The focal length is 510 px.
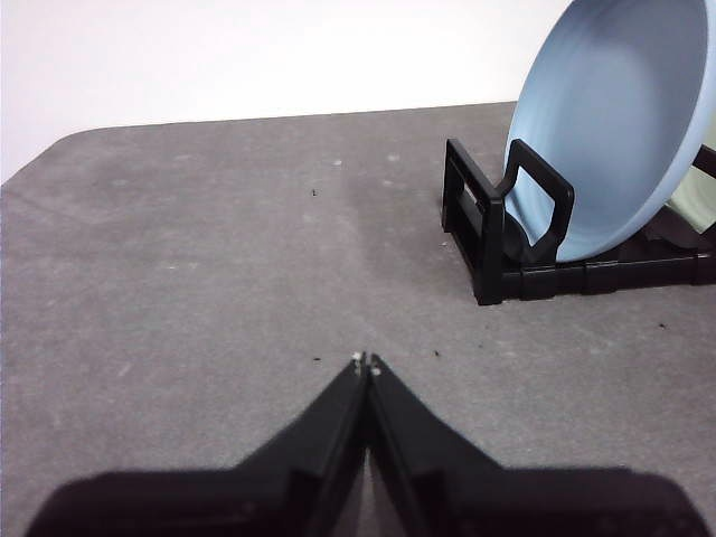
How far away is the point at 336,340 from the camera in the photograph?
32.3cm

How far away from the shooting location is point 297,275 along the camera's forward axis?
0.387 meters

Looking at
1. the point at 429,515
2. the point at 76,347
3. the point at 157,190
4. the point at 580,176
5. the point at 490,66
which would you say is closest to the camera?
the point at 429,515

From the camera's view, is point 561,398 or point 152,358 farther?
point 152,358

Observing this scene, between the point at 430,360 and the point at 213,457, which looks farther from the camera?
the point at 430,360

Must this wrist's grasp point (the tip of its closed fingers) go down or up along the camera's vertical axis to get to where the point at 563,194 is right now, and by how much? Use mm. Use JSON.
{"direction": "up", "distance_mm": 75}

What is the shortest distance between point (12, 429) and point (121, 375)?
5.9 cm

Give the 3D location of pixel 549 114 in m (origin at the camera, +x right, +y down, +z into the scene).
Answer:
(0.149, -0.126, 0.416)

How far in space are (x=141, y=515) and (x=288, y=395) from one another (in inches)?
9.45

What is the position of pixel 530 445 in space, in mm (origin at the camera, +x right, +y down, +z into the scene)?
(81, 87, 251)

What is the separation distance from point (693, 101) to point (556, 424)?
18.0 cm

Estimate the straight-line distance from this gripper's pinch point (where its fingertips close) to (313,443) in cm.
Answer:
4.8

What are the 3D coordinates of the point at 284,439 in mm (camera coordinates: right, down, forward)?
(-14, 29, 88)

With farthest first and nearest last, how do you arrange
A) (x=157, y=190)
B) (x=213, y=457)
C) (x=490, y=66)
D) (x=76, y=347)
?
(x=490, y=66)
(x=157, y=190)
(x=76, y=347)
(x=213, y=457)

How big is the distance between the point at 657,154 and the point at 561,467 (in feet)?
0.624

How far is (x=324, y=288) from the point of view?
372mm

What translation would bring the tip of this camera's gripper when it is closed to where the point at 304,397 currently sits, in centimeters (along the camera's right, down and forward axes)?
(-3.4, 4.5, 15.1)

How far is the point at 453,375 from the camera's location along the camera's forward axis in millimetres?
294

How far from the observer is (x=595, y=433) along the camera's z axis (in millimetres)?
256

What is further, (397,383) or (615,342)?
(615,342)

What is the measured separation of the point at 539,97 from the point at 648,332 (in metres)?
0.211

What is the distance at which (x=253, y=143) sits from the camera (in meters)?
0.645

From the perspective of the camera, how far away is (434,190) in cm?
50.7

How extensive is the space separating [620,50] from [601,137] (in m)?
0.060

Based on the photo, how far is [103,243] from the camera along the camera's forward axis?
1.446 ft

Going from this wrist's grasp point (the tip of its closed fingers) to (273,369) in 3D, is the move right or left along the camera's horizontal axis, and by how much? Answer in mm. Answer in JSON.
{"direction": "left", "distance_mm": 55}

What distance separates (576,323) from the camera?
328mm
